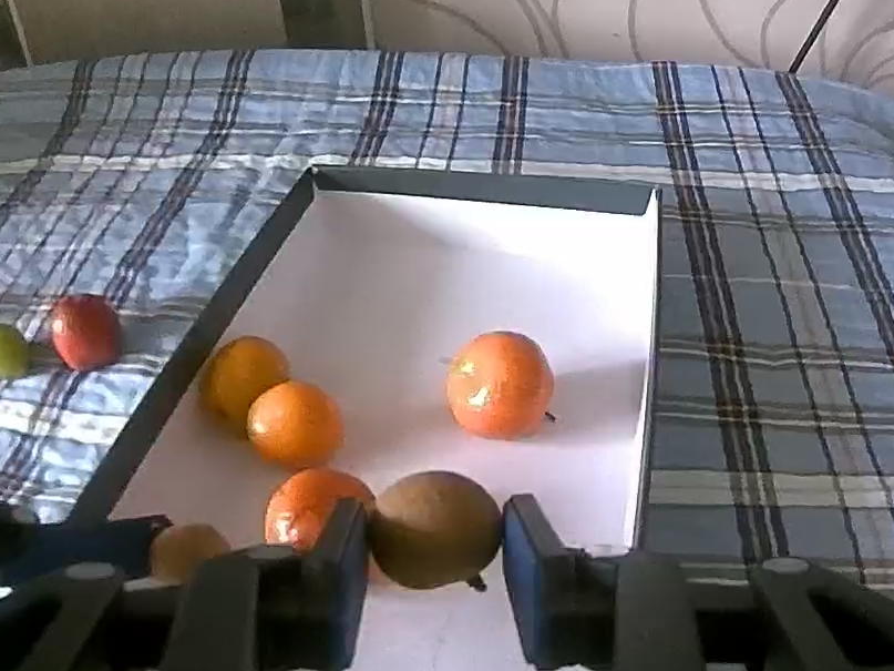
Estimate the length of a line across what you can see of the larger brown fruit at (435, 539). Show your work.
Real size ≈ 2.0 cm
Endpoints: (435, 470), (435, 587)
Apparent size = 587 - 470 = 117 px
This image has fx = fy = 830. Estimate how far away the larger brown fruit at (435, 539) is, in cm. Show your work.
Distance = focal length × real size / apparent size = 830 × 2.0 / 117 = 14.2 cm
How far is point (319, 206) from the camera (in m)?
0.406
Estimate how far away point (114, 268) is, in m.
0.422
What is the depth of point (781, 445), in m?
0.295
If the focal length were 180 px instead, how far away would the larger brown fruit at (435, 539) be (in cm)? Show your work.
Distance = focal length × real size / apparent size = 180 × 2.0 / 117 = 3.1 cm
